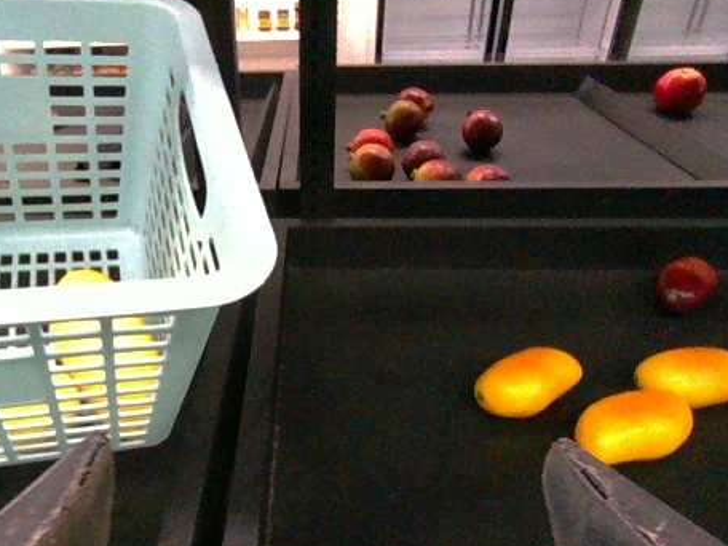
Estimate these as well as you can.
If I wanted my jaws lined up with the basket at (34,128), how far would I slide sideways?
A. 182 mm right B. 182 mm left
B
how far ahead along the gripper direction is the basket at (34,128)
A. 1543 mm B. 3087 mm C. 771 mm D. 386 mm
D
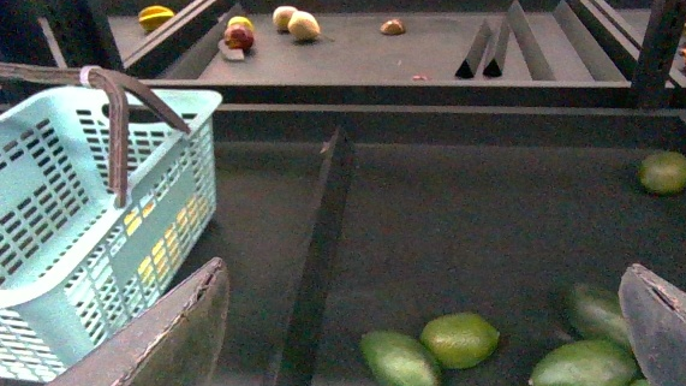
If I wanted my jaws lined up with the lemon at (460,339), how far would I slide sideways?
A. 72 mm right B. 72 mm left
A
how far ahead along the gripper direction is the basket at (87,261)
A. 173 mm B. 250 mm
B
